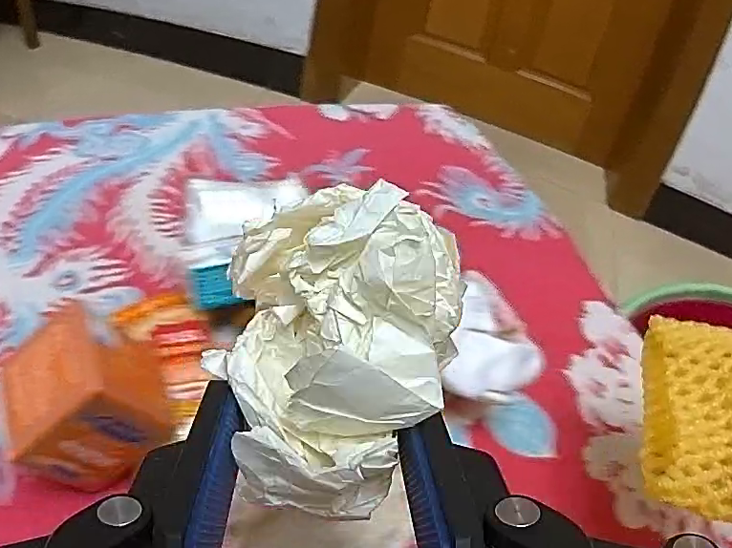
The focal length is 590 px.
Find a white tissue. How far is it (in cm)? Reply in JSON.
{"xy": [351, 276], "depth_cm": 10.9}
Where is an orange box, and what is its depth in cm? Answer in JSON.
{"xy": [86, 405], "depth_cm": 17.4}
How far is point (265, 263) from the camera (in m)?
0.119
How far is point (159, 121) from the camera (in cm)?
41.4
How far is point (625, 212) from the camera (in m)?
1.439
